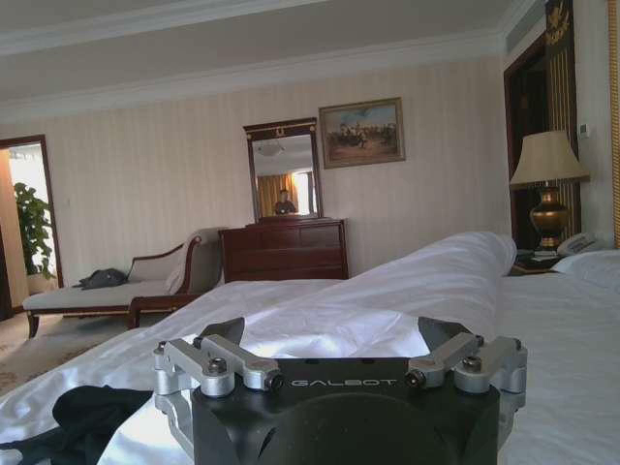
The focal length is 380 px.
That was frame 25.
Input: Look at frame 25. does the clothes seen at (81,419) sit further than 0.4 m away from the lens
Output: Yes.
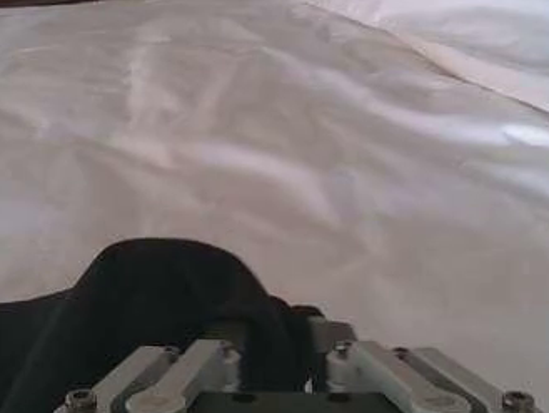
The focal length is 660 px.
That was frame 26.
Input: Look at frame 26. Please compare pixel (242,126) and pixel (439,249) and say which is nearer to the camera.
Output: Pixel (439,249).
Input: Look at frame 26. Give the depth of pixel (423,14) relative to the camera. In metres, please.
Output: Approximately 0.77 m.
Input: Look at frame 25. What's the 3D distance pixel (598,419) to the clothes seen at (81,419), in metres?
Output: Approximately 0.83 m.
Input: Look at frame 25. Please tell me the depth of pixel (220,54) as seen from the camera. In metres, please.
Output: Approximately 3.47 m.
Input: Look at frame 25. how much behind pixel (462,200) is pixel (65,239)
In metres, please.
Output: Approximately 0.62 m.
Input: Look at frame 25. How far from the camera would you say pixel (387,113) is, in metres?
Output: Approximately 3.67 m.
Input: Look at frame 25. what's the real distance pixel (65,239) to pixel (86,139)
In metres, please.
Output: Approximately 1.14 m.
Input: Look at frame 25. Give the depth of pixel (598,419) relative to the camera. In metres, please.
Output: Approximately 0.65 m.
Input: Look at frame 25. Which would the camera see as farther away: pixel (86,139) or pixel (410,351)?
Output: Pixel (86,139).
